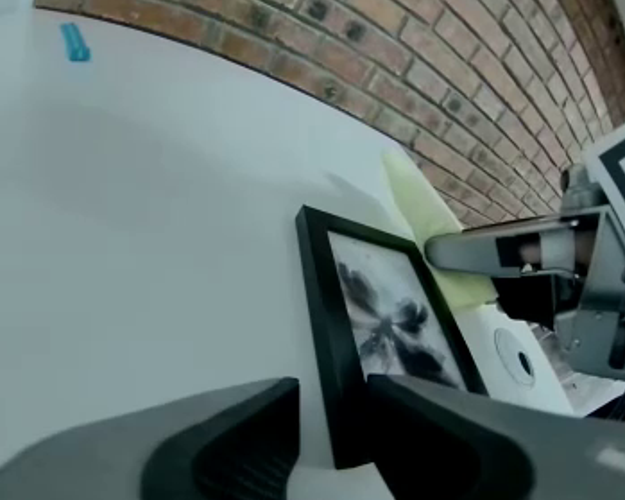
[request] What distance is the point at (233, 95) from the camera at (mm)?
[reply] 303 mm.
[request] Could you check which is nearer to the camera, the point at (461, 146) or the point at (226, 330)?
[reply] The point at (226, 330).
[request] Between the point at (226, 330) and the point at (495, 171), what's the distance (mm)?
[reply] 882 mm.
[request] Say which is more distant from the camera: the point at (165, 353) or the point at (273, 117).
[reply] The point at (273, 117).
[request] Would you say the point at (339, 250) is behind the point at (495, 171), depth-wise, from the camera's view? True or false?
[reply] False.
